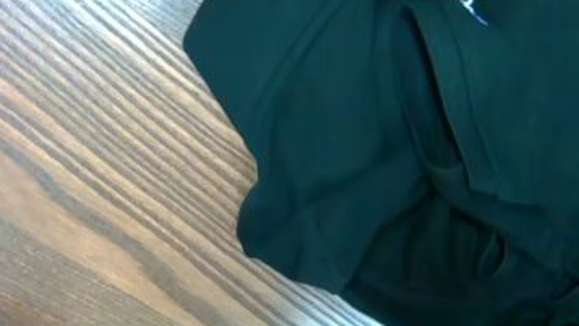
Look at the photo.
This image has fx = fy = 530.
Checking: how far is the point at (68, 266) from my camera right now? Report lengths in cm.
about 33.1cm

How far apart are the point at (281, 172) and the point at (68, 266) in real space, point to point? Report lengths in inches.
about 5.8in

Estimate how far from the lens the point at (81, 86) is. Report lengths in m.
about 0.302m

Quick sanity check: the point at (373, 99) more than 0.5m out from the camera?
no

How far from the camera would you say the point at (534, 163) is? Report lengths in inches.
about 12.5in

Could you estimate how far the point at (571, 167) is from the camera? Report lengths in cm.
about 32.0cm

